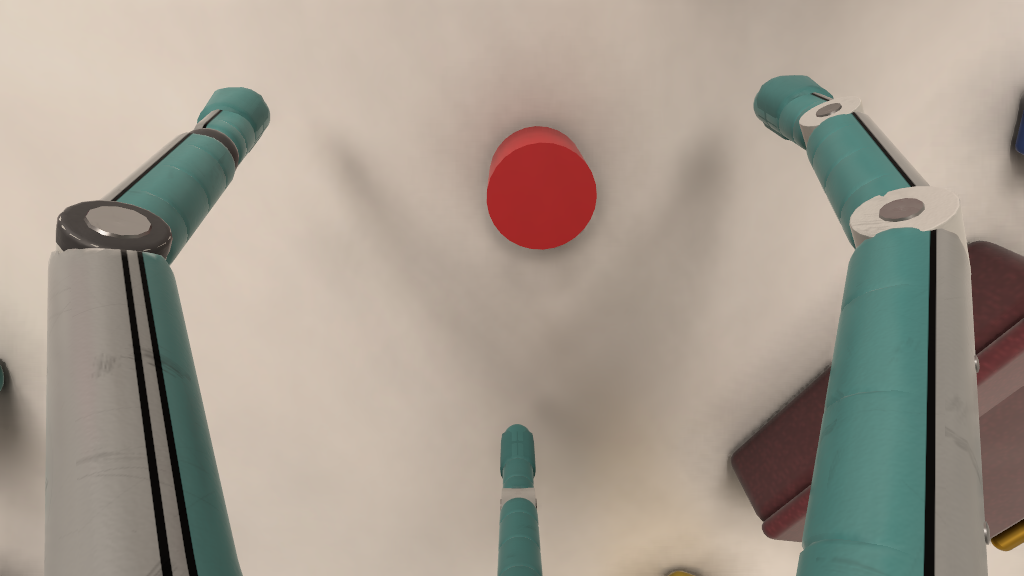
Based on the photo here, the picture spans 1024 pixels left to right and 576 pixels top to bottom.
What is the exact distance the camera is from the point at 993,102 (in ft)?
0.688

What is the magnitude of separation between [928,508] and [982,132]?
0.257 meters

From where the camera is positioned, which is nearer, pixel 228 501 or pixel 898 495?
pixel 898 495

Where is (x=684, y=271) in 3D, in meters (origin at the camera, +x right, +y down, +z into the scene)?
(0.089, -0.008, 0.247)

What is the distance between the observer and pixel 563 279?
0.816ft

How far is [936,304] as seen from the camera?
6.2 cm

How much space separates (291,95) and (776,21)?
0.203 meters

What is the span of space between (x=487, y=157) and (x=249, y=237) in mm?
124

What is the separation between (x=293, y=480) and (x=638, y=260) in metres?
0.262

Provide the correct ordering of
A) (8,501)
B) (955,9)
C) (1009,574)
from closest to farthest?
(955,9)
(8,501)
(1009,574)

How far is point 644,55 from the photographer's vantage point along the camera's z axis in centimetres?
20.0

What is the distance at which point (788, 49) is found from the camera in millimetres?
199

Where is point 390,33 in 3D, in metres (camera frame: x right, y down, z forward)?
(-0.049, -0.103, 0.195)

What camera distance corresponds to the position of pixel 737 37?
0.197 metres

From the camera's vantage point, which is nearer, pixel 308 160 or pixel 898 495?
pixel 898 495

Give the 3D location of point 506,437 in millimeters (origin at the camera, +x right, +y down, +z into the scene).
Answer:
(-2, 67, 215)

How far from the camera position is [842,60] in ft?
0.660

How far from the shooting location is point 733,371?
0.912 ft

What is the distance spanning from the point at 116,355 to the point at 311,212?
0.183 m

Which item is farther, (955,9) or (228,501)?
(228,501)

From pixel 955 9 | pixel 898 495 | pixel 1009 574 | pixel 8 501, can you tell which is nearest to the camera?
pixel 898 495

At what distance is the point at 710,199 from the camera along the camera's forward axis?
229mm

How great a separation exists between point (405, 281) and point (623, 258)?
0.112 m
